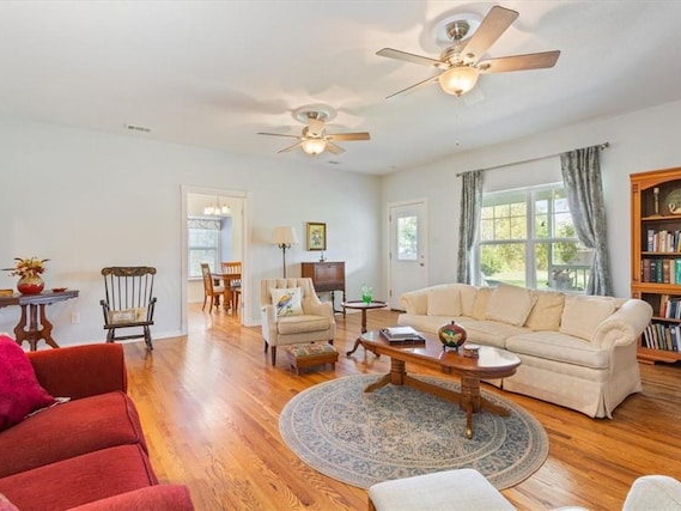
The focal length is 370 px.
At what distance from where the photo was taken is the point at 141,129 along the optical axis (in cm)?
463

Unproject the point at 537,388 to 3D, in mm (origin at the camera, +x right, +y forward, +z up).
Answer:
(1574, 2888, -1058)

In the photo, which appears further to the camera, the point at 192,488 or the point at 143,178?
the point at 143,178

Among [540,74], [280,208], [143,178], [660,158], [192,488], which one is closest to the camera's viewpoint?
[192,488]

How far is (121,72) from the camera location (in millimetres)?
3164

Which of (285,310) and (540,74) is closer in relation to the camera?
(540,74)

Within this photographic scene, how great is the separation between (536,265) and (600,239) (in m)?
0.91

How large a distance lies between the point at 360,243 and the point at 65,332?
4799 mm

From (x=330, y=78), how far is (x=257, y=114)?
1.19m

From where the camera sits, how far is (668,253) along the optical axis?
373 cm

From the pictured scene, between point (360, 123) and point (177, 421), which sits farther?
point (360, 123)

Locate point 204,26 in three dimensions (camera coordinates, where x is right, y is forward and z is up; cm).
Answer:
(-93, 254, 157)

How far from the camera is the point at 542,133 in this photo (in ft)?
15.9

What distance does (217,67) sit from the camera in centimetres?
308

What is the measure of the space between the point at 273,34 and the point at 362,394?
9.24ft

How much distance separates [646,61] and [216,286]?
7343 mm

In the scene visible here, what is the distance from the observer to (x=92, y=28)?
2.56 metres

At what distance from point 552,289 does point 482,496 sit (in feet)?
14.8

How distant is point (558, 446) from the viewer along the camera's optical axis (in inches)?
86.6

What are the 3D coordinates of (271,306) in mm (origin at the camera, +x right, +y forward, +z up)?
(-747, 3978, -555)

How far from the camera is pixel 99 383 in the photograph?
1926 mm

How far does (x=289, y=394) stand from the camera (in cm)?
306

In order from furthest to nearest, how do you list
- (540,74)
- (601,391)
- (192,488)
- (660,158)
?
(660,158) → (540,74) → (601,391) → (192,488)
